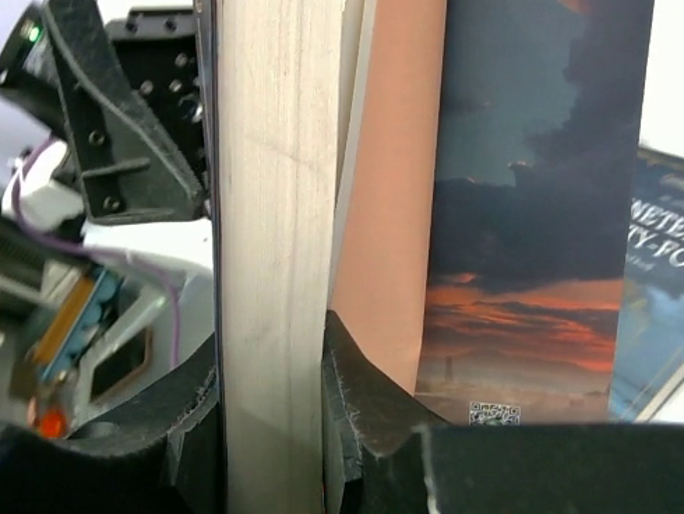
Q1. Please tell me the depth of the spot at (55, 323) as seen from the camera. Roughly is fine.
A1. 121 inches

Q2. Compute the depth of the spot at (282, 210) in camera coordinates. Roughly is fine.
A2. 4 inches

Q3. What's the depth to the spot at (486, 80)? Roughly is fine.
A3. 7 inches

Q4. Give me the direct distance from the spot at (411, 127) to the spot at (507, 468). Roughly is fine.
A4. 6 inches

